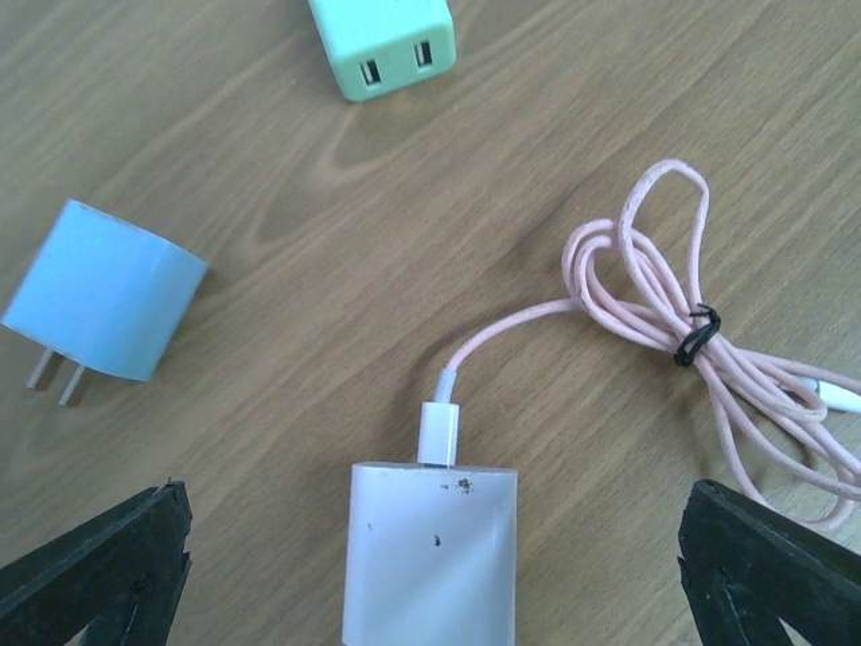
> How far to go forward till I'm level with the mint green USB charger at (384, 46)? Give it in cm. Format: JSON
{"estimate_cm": 10.9}
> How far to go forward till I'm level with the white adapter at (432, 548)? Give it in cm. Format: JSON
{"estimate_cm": 1.8}
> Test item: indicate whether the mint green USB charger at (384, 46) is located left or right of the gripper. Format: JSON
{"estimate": "left"}
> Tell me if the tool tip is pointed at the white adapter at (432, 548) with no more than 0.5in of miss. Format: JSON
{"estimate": false}
